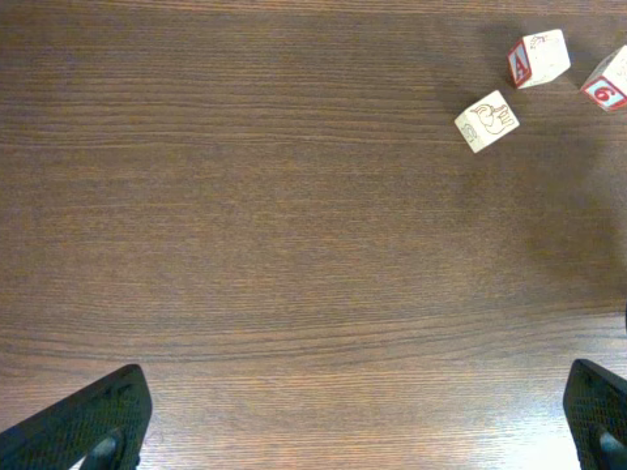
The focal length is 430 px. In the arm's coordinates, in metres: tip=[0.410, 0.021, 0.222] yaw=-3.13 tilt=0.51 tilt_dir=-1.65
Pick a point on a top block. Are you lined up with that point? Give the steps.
Top block: pixel (537, 58)
Spot straight below the gripper: (343, 296)
Offset right in the picture ≈ 0.139 m
Offset up in the picture ≈ 0.177 m
Picture right, in the arm's axes = (cos(yaw), sin(yaw)) = (cos(-3.13), sin(-3.13)) = (-1.000, -0.012)
Picture up, in the arm's axes = (-sin(yaw), cos(yaw)) = (0.012, -1.000)
Move = offset right · picture right + offset up · picture up = 0.139 · (-1.000, -0.012) + 0.177 · (0.012, -1.000) = (-0.137, -0.179) m
Goal = tip + move = (0.410, 0.021) + (-0.137, -0.179) = (0.273, -0.158) m
Distance to move = √((-0.137)² + (-0.179)²) = 0.225 m
Lined up (within 0.02 m)? 0.225 ≥ 0.02, so no
